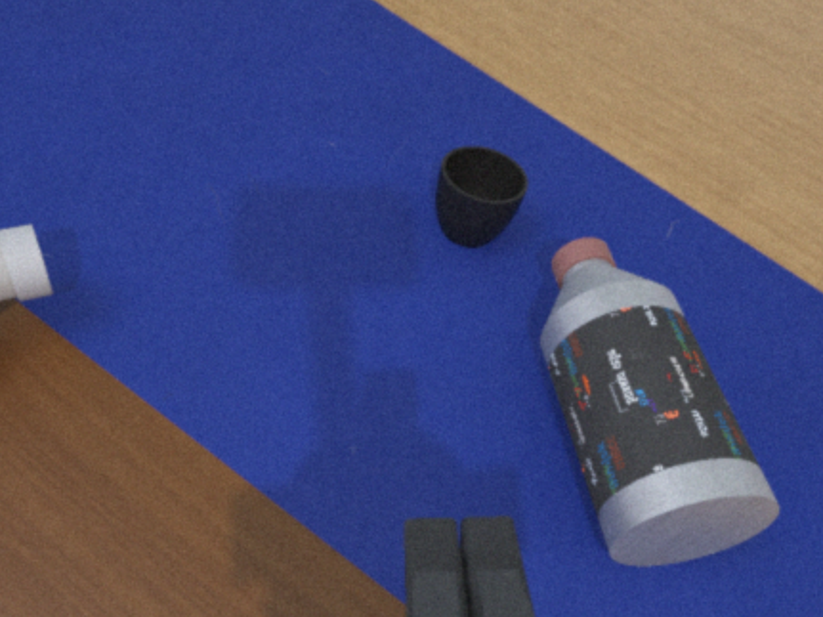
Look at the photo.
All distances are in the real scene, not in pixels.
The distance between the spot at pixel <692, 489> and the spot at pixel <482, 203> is 0.184 m.
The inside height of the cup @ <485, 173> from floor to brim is 0.038 m.
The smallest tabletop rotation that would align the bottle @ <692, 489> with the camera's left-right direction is 81°.
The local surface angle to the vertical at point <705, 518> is 0°.
